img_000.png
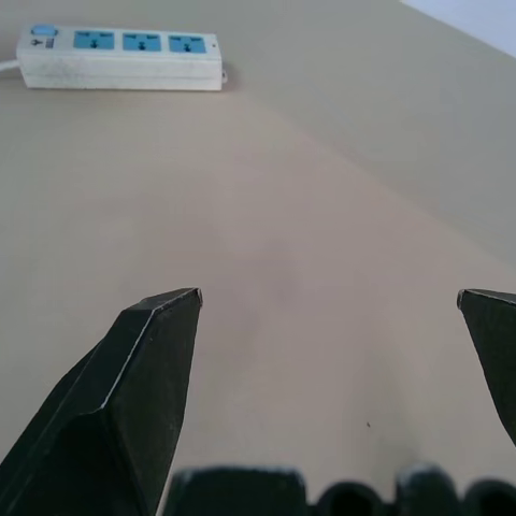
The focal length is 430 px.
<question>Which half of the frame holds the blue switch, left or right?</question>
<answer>left</answer>
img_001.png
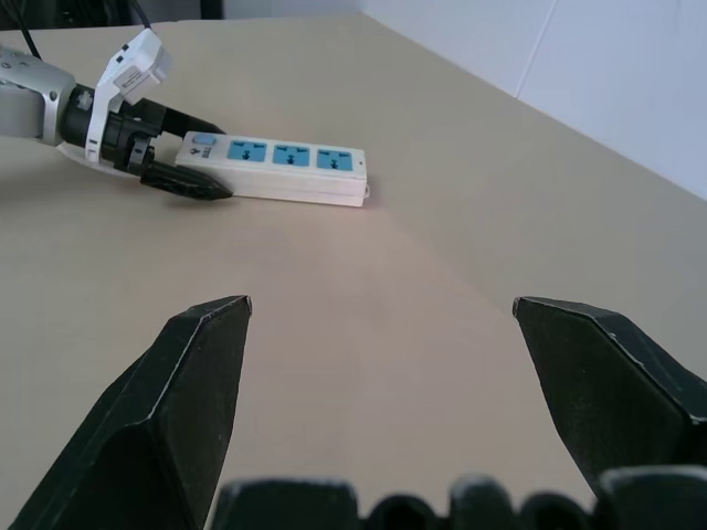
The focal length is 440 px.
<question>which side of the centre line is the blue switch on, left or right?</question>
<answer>left</answer>
